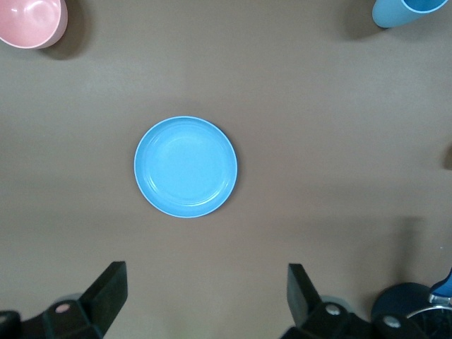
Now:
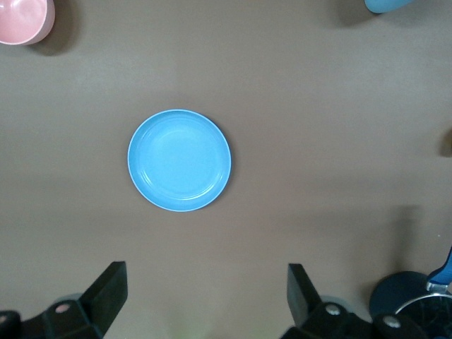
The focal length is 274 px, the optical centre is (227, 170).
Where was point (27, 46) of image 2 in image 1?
[39, 50]
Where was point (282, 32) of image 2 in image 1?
[290, 43]
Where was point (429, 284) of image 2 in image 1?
[432, 296]
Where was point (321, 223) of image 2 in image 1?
[325, 232]
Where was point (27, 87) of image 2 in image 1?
[37, 90]
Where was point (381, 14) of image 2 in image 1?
[387, 29]
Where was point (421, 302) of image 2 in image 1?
[424, 314]
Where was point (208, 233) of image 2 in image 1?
[212, 240]
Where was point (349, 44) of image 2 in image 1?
[357, 57]
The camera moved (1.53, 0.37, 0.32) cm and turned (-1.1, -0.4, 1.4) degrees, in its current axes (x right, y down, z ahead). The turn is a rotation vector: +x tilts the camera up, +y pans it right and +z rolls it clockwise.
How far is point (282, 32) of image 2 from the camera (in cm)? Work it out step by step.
In image 1: (290, 43)
Lens distortion: small
Without the rotation = (290, 43) rotated by (1.1, 0.4, -1.4) degrees = (289, 35)
Disparity in x = 289 - 282 = 7 px, too small to triangulate
Depth by eye ~ 49.7 cm
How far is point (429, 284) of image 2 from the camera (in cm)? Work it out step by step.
In image 1: (432, 296)
Lens distortion: small
Without the rotation = (432, 296) rotated by (1.1, 0.4, -1.4) degrees = (436, 285)
Disparity in x = 436 - 429 = 7 px, too small to triangulate
Depth by eye ~ 53.1 cm
